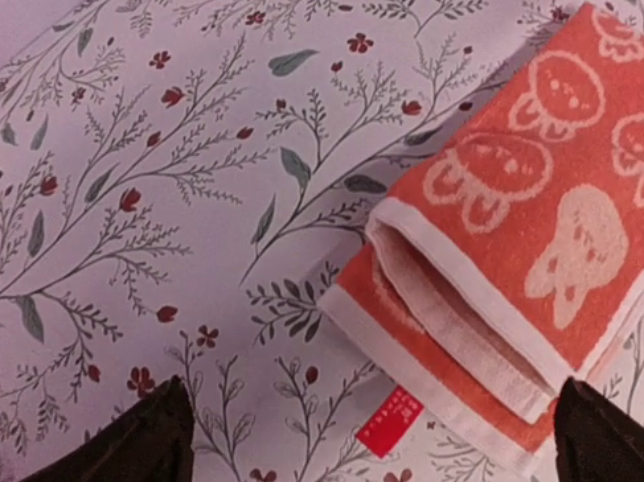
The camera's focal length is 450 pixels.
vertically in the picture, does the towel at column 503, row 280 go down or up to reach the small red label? down
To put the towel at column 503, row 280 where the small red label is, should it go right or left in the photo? left
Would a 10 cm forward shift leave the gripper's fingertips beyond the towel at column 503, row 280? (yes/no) yes
